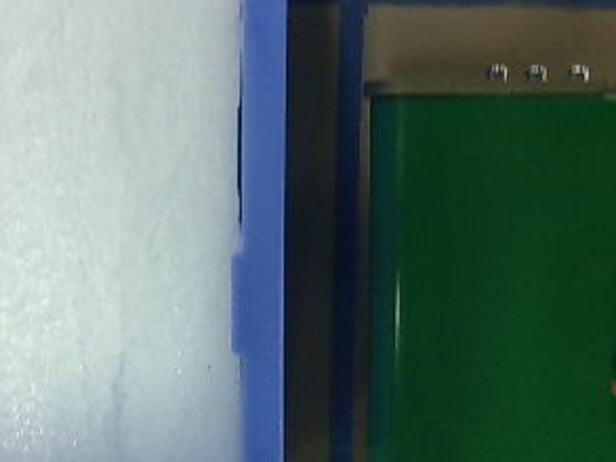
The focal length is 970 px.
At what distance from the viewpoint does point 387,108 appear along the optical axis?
0.340m

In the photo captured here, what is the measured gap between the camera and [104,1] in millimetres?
371

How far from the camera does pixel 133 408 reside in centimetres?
38.2

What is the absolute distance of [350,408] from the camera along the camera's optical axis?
1.386 ft

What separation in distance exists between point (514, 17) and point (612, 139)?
0.091 m

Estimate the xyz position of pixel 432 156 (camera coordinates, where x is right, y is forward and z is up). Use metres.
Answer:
(0.043, 0.341, 0.026)

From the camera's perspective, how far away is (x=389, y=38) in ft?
1.345

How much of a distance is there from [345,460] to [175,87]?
0.177 metres

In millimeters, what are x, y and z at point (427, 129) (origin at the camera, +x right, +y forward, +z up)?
(41, 339, 35)

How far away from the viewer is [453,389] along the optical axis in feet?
1.146

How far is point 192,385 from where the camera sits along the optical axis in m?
0.382

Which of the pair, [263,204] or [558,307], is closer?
[263,204]

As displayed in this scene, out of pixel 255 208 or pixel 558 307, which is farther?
pixel 558 307

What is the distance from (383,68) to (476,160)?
86mm

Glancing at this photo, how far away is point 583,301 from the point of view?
349 mm

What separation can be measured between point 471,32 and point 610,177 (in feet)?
0.325

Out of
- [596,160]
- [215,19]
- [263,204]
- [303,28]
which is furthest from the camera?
[303,28]

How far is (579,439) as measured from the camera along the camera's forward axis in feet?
1.159

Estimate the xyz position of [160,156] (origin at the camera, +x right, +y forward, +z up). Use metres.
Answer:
(-0.056, 0.376, 0.028)

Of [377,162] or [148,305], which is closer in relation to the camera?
[377,162]

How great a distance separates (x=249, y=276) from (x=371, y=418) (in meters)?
0.104

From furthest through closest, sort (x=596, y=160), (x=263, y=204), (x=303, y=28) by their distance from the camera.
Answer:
(x=303, y=28), (x=596, y=160), (x=263, y=204)

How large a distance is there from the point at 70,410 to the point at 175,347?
0.160 ft
